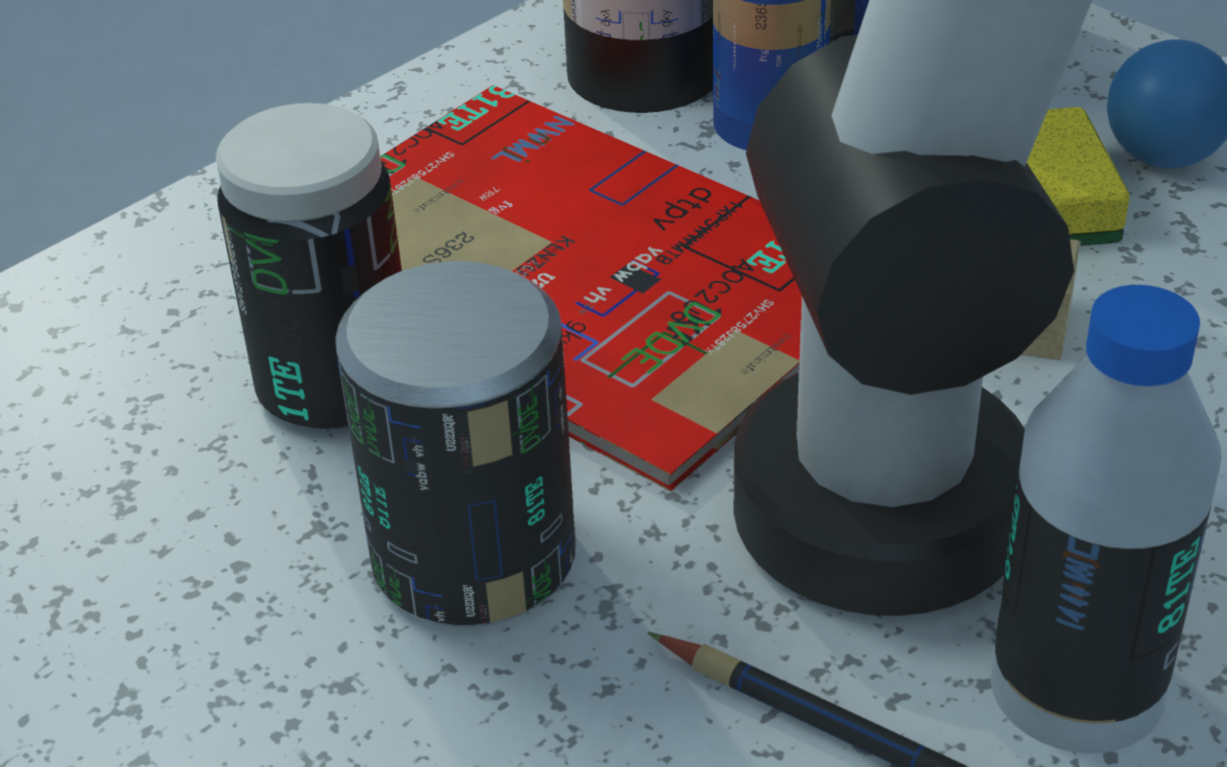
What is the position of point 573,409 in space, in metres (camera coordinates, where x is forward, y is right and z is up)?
(0.754, -0.015, -0.010)

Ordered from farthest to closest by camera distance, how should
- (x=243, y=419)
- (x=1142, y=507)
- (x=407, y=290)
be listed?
(x=243, y=419) > (x=407, y=290) > (x=1142, y=507)

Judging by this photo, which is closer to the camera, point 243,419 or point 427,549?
point 427,549

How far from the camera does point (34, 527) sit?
2.386ft

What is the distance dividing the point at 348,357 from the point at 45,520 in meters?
0.175

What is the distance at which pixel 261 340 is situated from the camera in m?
0.737

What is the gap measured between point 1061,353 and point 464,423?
27.8 centimetres

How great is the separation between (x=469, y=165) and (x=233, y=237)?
0.194 m

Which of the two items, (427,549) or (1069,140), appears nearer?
(427,549)

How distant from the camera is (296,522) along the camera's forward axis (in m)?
0.725

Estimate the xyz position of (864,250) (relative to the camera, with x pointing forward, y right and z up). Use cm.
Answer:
(57.9, 7.4, 3.9)

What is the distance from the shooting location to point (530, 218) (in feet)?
2.795

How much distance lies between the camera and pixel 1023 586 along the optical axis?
1.986 feet

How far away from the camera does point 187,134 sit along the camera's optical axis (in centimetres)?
267.2

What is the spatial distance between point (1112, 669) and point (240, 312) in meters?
0.348

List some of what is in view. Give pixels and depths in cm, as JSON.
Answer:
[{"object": "jar", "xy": [303, 246], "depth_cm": 70.0}, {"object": "book", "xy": [615, 269], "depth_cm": 82.1}]

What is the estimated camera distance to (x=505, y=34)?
39.00 inches

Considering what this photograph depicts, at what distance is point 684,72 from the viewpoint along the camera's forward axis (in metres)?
0.922
